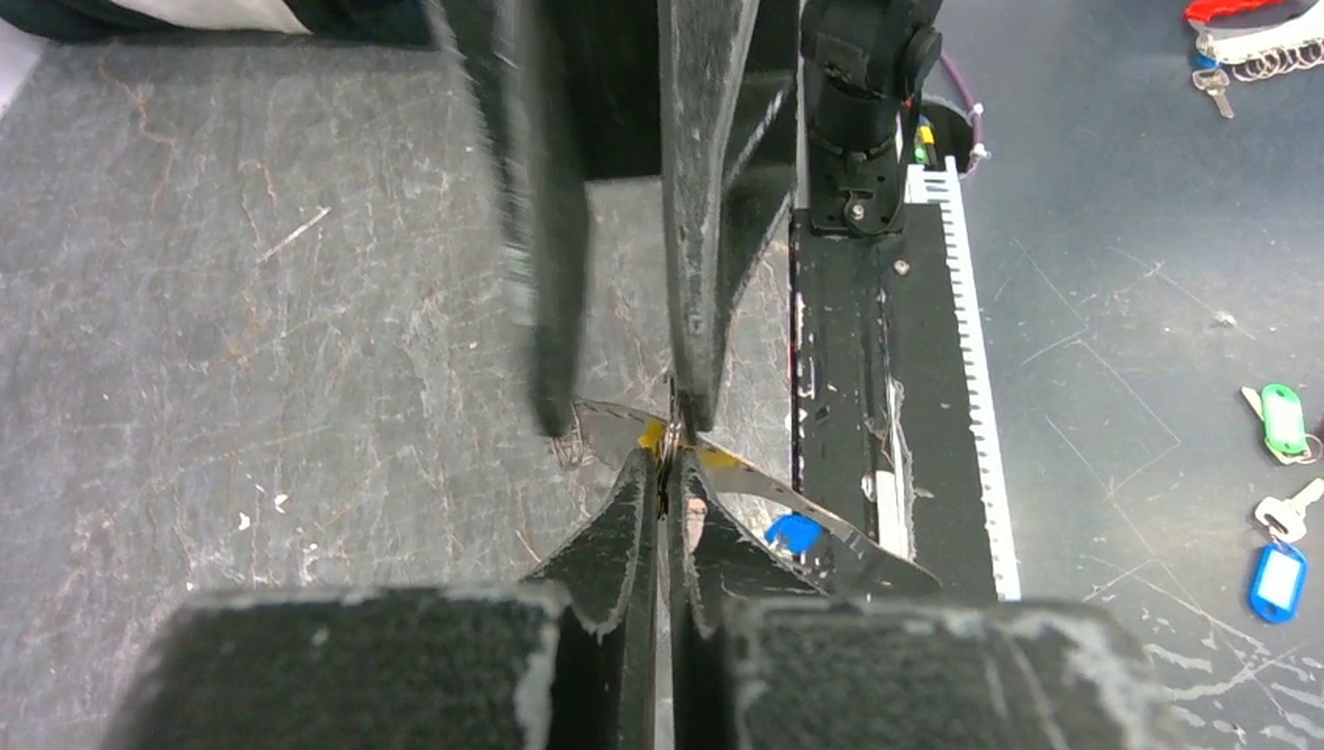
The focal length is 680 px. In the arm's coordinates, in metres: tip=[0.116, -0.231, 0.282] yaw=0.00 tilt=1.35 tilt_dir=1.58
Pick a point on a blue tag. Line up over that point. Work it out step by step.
Blue tag: pixel (1281, 571)
Spot straight below the gripper: (700, 621)
Error right in the image ~ 0.336 m
Error up in the image ~ 0.021 m
Image right, in the arm's axes = (cos(yaw), sin(yaw)) = (cos(0.00), sin(0.00)) = (1.000, 0.000)
Image up, in the arm's axes = (-sin(yaw), cos(yaw)) = (0.000, 1.000)
Move = error right * image right + error up * image up = 0.336 * (1.000, 0.000) + 0.021 * (0.000, 1.000) = (0.336, 0.021) m
Target = tip + move = (0.116, -0.231) + (0.336, 0.021) = (0.452, -0.210) m
Length of the move = sqrt(0.336**2 + 0.021**2) = 0.337 m
Lined up before the move (within 0.02 m)? 0.337 >= 0.02, so no
